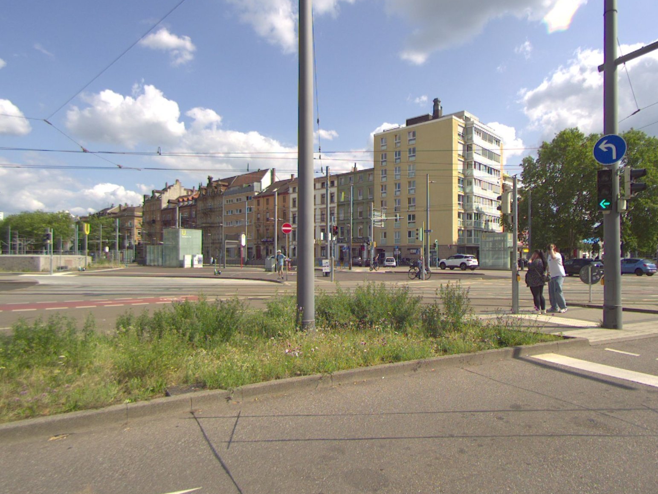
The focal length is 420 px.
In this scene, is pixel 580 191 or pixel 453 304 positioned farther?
pixel 580 191

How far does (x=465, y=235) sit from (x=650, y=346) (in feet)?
211

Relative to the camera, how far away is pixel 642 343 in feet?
22.1

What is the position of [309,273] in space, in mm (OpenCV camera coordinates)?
(-299, 410, 6723)

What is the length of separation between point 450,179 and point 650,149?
29.0 meters

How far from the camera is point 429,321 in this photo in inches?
310

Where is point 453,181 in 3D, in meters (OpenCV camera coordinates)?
(19.92, -10.07, 66.25)

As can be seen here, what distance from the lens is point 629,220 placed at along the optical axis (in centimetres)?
5945

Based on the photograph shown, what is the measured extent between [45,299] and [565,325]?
14.0 metres

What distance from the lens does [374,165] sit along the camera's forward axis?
75948 millimetres

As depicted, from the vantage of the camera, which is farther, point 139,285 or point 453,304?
point 139,285

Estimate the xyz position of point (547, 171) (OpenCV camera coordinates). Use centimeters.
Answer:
(3357, -1102, 6316)

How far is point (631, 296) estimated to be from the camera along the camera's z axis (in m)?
14.4

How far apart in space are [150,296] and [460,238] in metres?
61.3

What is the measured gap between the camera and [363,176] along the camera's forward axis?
255 feet

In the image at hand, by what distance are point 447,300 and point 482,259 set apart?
4509 cm

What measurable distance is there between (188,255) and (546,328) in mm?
44394

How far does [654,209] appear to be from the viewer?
5482cm

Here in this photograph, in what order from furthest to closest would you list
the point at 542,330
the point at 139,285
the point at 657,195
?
the point at 657,195 > the point at 139,285 > the point at 542,330

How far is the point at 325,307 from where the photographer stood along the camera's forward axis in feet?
25.2

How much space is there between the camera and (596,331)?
7.59m

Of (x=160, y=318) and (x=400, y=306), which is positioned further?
(x=400, y=306)

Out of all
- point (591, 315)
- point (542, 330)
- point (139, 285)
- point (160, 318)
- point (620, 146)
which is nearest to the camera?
point (160, 318)
